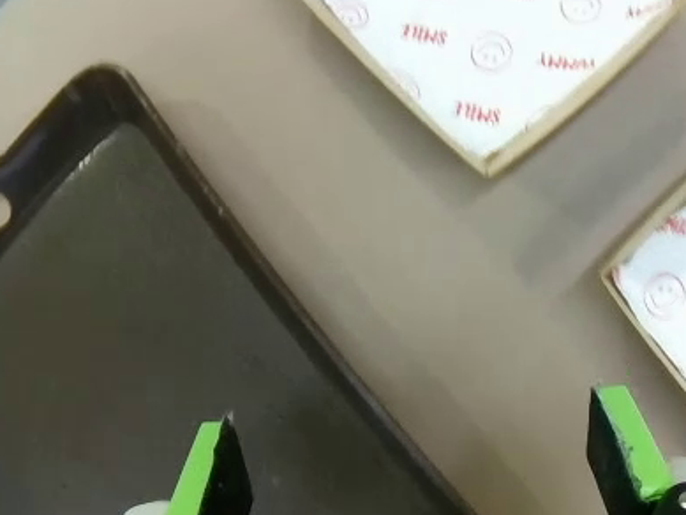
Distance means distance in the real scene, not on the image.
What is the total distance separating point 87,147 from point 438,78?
0.568 feet

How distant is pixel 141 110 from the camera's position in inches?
10.99

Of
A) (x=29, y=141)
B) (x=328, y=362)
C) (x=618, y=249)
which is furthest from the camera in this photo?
(x=29, y=141)

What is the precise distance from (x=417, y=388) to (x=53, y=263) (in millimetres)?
186

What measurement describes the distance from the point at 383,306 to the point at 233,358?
6.9cm

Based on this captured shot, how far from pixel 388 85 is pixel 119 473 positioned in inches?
8.53

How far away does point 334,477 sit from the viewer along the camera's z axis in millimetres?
259

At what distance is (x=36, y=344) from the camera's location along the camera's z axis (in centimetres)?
29.9

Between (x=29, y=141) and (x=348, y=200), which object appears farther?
(x=29, y=141)

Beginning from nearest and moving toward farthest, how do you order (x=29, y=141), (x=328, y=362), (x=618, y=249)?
1. (x=618, y=249)
2. (x=328, y=362)
3. (x=29, y=141)

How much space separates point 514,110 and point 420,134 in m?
0.040

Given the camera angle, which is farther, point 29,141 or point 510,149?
point 29,141

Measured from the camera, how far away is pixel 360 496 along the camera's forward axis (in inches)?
10.10

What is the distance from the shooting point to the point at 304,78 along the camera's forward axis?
0.901 feet

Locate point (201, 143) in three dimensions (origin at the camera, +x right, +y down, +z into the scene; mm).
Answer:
(-65, -51, 285)

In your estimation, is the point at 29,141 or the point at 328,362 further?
the point at 29,141

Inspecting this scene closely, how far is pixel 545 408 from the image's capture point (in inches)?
9.61

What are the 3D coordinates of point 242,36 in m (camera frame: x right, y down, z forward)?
(-0.048, -0.102, 0.283)

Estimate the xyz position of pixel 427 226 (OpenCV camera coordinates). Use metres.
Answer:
(0.034, -0.012, 0.259)

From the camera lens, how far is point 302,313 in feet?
0.853

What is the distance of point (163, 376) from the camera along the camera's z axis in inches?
11.00

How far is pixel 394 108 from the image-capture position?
0.264m

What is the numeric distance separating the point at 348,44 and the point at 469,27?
54 mm
